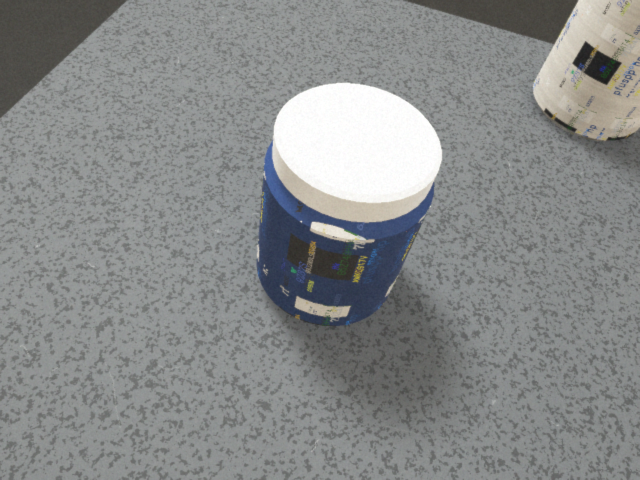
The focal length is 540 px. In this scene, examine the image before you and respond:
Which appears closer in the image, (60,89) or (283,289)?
(283,289)

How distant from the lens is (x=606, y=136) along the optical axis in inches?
14.43

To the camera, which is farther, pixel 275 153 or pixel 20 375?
pixel 20 375

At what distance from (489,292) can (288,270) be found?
11.9 cm

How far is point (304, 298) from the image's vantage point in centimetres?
23.8

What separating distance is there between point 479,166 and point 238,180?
0.154 m

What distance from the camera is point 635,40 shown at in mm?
315

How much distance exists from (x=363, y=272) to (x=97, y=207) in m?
0.153

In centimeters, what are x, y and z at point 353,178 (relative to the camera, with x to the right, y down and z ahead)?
(1.2, -2.2, 19.1)

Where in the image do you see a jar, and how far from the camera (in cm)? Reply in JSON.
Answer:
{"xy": [342, 200], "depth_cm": 18.8}

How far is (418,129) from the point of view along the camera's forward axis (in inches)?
8.33

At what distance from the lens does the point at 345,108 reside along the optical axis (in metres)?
0.213

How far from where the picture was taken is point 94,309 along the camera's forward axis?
249 millimetres

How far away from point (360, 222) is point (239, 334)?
0.294 ft

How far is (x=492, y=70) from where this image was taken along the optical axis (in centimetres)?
41.2

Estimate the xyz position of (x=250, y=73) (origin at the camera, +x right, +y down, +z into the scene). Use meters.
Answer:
(-0.048, -0.114, 0.369)

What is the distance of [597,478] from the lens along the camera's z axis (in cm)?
23.4
